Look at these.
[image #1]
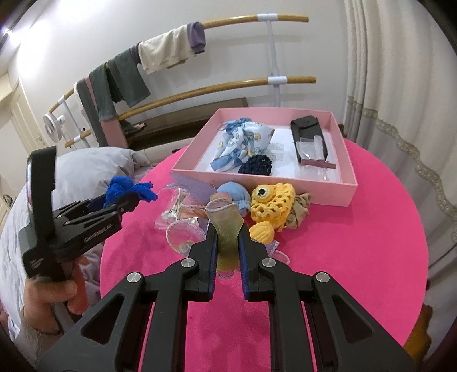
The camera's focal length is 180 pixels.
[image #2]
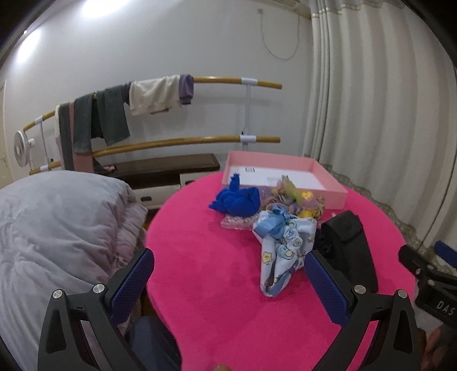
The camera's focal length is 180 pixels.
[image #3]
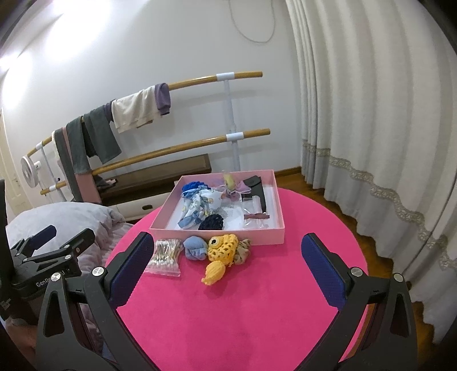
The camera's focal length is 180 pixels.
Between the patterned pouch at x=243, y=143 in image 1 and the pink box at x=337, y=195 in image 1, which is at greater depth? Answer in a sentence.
The patterned pouch is further.

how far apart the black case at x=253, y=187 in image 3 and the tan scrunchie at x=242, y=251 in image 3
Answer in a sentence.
I'd say 20.6 cm.

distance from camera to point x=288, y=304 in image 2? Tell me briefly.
Roughly 20.8 cm.

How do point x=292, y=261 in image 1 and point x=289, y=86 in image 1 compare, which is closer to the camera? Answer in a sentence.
Point x=292, y=261 in image 1 is closer.

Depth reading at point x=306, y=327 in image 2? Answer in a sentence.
The camera is 16.9 cm from point x=306, y=327 in image 2.

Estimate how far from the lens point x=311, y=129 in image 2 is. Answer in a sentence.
The camera is 157.0 cm from point x=311, y=129 in image 2.

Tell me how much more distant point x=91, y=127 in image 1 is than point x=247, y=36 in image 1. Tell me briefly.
By about 15.5 cm.

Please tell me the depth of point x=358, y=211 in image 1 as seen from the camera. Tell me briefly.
Estimated at 21.0 cm.

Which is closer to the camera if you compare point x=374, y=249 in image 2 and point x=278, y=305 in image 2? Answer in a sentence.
Point x=278, y=305 in image 2 is closer to the camera.

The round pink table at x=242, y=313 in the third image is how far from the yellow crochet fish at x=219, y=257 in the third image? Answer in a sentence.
It's about 10.8 cm.

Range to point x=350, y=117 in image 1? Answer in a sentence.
The camera is 121.4 cm from point x=350, y=117 in image 1.

